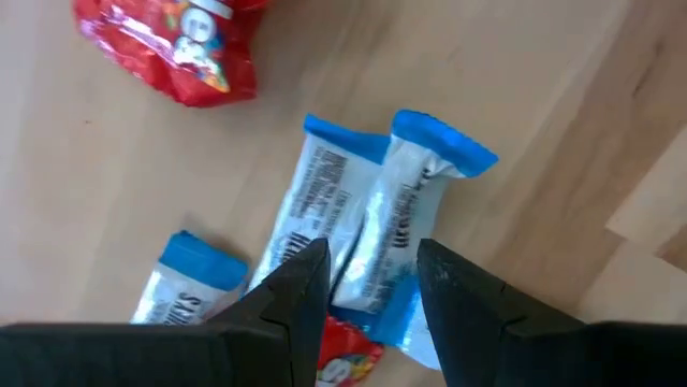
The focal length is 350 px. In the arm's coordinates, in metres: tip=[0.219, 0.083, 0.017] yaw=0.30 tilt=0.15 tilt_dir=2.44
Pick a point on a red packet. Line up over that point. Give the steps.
Red packet: pixel (177, 41)
Spot straight below the gripper: (377, 244)
Error right in the image: about -0.065 m
Error up in the image: about 0.067 m
Image right, in the arm's axes = (cos(yaw), sin(yaw)) = (cos(0.30), sin(0.30)) = (0.955, 0.296)
Image up, in the arm's axes = (-sin(yaw), cos(yaw)) = (-0.296, 0.955)
Move = error right * image right + error up * image up = -0.065 * (0.955, 0.296) + 0.067 * (-0.296, 0.955) = (-0.082, 0.045) m
New position = tip + move = (0.219, 0.083) + (-0.082, 0.045) = (0.137, 0.128) m
Distance to move = sqrt((-0.082)^2 + 0.045^2) = 0.094 m
Lined up before the move (within 0.02 m)? 0.094 >= 0.02, so no
